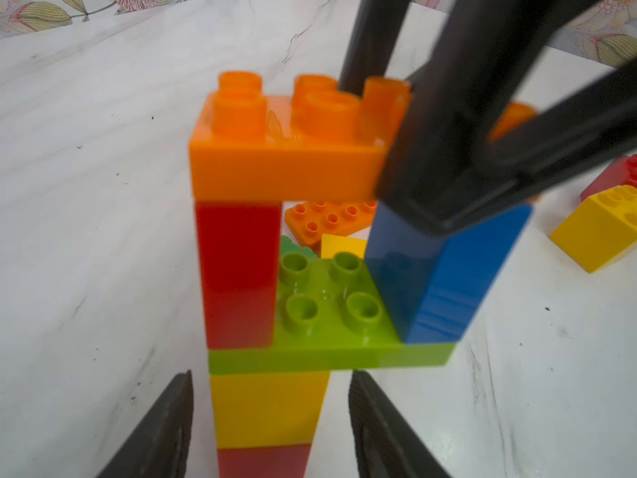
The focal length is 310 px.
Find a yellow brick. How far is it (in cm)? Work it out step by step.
Pixel: (287, 412)
Edges: (214, 412), (320, 408)
Size in the image = sqrt((320 - 214)^2 + (412 - 408)^2) = 106 px
Physical size ≈ 2.9 cm
Distance = focal length * physical size / size in the image = 310 * 2.9 / 106 = 8.5 cm
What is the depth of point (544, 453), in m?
0.14
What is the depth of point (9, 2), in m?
0.41
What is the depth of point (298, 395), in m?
0.08
